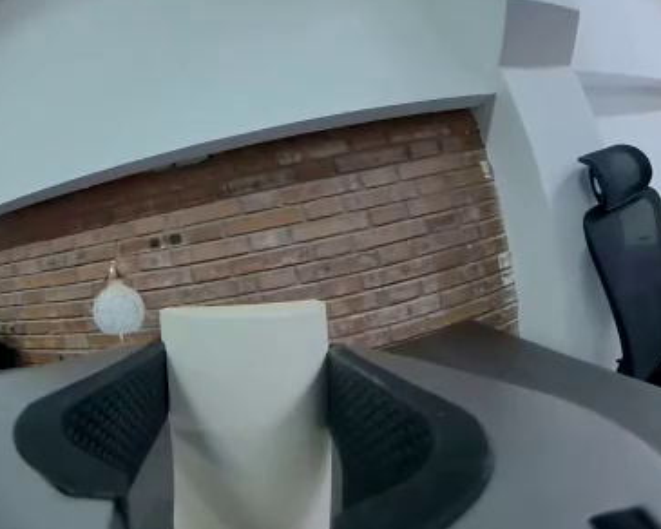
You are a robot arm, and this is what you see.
Out of the spot at (154, 421) and the spot at (26, 17), which is closer in? The spot at (154, 421)
Could you estimate how far the spot at (343, 120) is from the camera in centimetres? 70.1 centimetres
What distance is there between the spot at (149, 403) and the spot at (410, 144) in centimetres? 93.3 centimetres
Estimate depth: the spot at (299, 183). I need it in centimetres. 78.0 centimetres
is the spot at (410, 144) closer than 110 centimetres to the camera
True or false? True
I want to know how far the spot at (172, 392) is from the camera. I need it in centimetres. 8.5 centimetres
